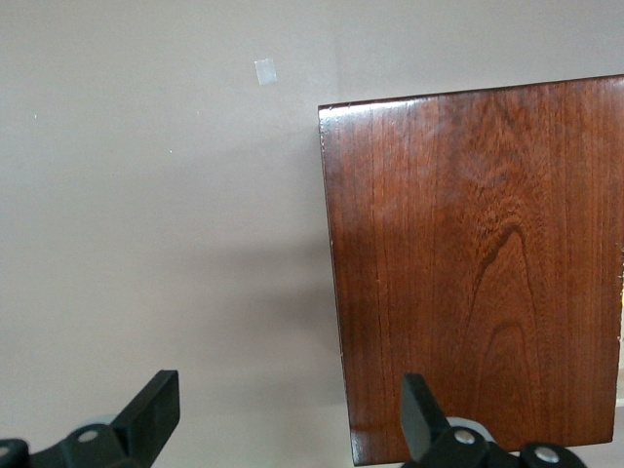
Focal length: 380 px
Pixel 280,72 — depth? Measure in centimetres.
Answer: 49.4 centimetres.
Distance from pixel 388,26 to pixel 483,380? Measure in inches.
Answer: 17.0 inches.
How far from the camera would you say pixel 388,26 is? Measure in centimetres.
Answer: 48.2 centimetres.
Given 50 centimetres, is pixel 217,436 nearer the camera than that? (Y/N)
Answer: N.
